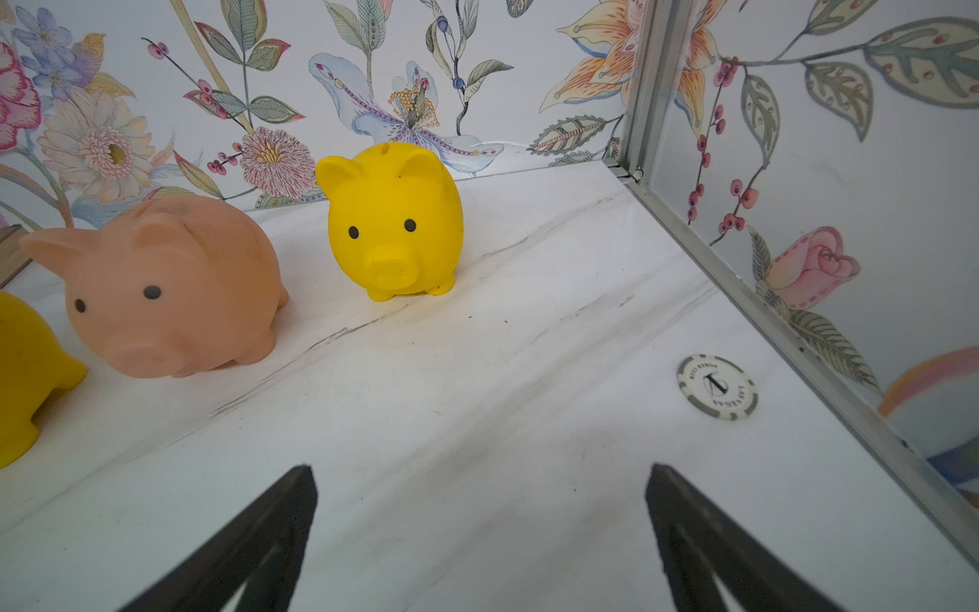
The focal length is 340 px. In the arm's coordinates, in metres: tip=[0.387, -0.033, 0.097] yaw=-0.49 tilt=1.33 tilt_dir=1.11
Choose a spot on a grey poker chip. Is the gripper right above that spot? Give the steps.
Grey poker chip: pixel (717, 387)
Where the gripper would land: (496, 578)
Offset right in the picture ≈ 0.134 m
Offset up in the picture ≈ 0.084 m
Picture right, in the arm's axes = (cos(yaw), sin(yaw)) = (cos(-0.49), sin(-0.49)) = (0.882, -0.471)
Picture up, in the arm's axes = (-sin(yaw), cos(yaw)) = (0.471, 0.882)
Move = offset right × picture right + offset up × picture up = 0.134 × (0.882, -0.471) + 0.084 × (0.471, 0.882) = (0.158, 0.011) m
Goal = tip + move = (0.387, -0.033) + (0.158, 0.011) = (0.545, -0.022) m
Distance to move = √(0.158² + 0.011²) = 0.158 m
Lined up (within 0.02 m)? 0.158 ≥ 0.02, so no
